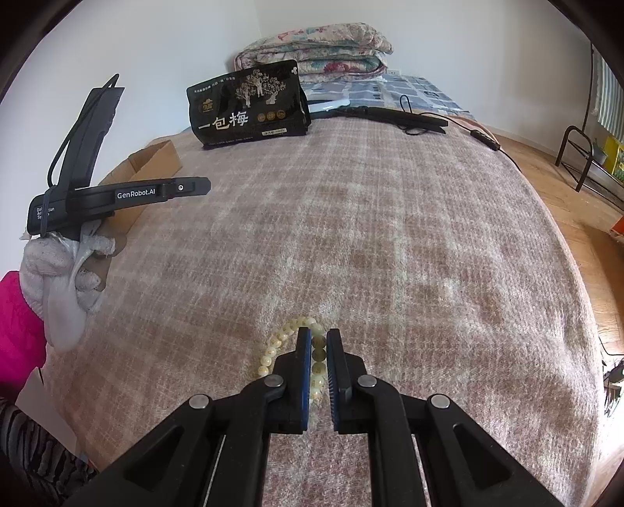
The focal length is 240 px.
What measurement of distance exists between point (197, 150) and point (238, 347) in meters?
0.468

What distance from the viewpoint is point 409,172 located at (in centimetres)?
26.8

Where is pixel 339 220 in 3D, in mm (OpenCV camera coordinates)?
(25, -49, 227)

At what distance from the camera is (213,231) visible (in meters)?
0.246

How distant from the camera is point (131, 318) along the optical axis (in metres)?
0.191

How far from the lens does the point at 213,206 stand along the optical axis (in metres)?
0.277

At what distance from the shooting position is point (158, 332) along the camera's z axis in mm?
178

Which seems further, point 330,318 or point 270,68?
point 270,68

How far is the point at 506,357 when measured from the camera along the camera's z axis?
12.6 centimetres

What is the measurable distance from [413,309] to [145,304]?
0.812 ft

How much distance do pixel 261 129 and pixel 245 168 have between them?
4.74 inches

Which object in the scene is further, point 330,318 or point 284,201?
point 284,201

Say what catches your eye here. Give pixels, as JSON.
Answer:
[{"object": "pale bead bracelet", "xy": [279, 343]}]

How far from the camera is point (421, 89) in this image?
2.460ft

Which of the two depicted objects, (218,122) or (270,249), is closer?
(270,249)

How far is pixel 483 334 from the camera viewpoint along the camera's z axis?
0.140 m

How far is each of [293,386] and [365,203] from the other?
205 millimetres

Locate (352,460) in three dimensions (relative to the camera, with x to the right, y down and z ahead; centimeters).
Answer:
(2.3, 11.2, 10.9)
